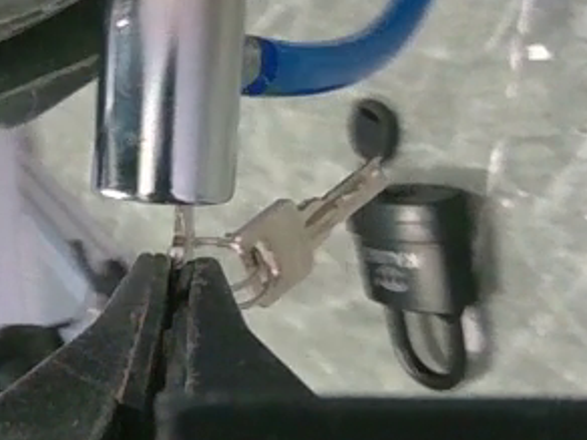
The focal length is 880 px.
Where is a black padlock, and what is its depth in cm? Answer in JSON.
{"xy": [411, 226], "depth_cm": 34.5}
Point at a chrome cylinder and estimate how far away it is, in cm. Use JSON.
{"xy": [167, 103], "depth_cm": 13.8}
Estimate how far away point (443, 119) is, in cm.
35.5
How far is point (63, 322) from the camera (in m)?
0.806
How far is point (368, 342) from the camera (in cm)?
42.7
